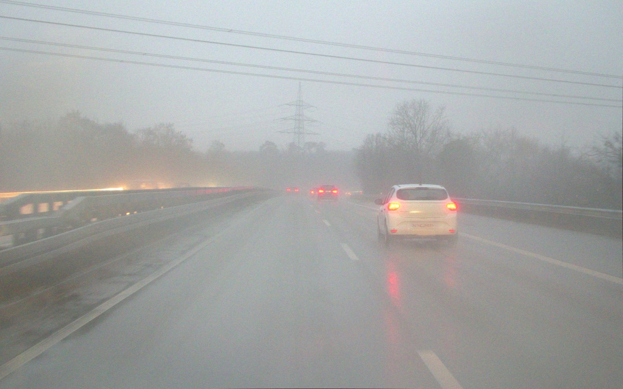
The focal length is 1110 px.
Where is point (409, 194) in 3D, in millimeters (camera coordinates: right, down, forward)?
(2267, 89, 25336)

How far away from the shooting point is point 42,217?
20104 mm

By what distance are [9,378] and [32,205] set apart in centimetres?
1058

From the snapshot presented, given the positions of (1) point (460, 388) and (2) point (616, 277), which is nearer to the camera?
(1) point (460, 388)

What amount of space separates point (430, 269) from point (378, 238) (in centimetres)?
136

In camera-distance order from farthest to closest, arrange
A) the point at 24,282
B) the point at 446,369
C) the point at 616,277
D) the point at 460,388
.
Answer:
the point at 616,277, the point at 24,282, the point at 446,369, the point at 460,388

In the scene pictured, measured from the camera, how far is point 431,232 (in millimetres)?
24988

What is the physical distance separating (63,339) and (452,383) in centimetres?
403

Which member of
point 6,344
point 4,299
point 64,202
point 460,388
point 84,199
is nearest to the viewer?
point 460,388

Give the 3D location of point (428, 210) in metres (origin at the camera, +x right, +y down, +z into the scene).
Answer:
(2.69, 0.44, 25.09)

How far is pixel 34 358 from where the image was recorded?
31.2 feet

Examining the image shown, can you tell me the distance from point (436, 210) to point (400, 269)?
1.55 metres

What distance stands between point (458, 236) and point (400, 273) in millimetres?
1541

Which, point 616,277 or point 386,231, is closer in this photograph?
point 616,277

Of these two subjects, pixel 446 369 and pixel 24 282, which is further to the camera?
pixel 24 282

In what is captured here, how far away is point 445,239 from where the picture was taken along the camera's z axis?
82.4 feet

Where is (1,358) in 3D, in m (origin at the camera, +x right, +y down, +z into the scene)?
(-2.67, 1.45, 9.65)

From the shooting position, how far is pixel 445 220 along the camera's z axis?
25.1m

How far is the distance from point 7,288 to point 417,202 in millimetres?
13341

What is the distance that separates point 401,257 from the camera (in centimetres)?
2516

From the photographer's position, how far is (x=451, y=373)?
8992mm

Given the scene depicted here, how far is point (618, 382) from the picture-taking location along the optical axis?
835 cm

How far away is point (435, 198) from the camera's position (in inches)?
988
